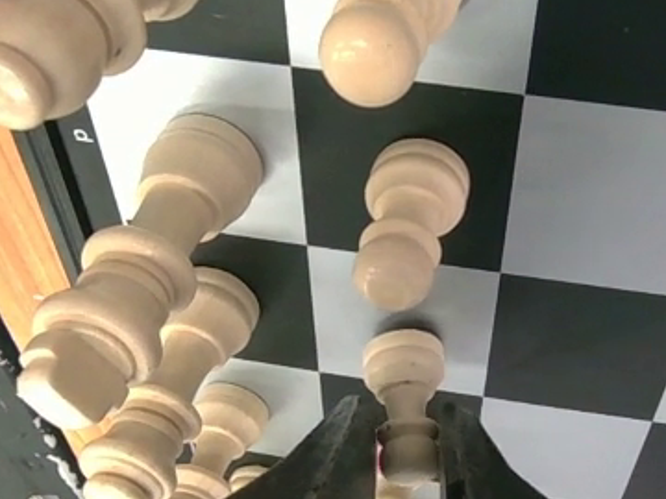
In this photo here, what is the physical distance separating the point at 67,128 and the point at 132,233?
4.1 cm

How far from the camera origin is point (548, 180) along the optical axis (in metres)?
0.12

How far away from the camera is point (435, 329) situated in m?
0.15

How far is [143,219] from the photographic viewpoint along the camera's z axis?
0.12 m

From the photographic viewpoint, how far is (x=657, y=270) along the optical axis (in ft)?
0.43

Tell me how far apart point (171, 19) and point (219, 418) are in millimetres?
91

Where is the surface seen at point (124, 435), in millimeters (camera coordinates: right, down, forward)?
(-33, 30, 130)

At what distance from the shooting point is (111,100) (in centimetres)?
13.8

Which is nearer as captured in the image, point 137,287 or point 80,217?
point 137,287

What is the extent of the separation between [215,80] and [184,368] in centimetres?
5.1

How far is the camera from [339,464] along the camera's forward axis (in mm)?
104

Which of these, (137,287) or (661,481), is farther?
(661,481)

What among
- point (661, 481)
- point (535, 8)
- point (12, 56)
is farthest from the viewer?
point (661, 481)

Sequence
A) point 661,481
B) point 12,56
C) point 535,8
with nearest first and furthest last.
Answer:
1. point 12,56
2. point 535,8
3. point 661,481

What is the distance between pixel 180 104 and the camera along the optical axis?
13.4cm

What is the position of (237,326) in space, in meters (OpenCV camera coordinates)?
(-0.018, 0.015, 0.155)

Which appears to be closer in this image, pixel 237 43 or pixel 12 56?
pixel 12 56

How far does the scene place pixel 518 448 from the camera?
0.17 m

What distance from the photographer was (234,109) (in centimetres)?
13.2

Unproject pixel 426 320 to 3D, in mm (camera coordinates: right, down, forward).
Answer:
(18, 14, 152)

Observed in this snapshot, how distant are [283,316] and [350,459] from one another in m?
0.06

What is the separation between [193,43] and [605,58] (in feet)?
0.20

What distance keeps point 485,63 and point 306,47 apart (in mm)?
27
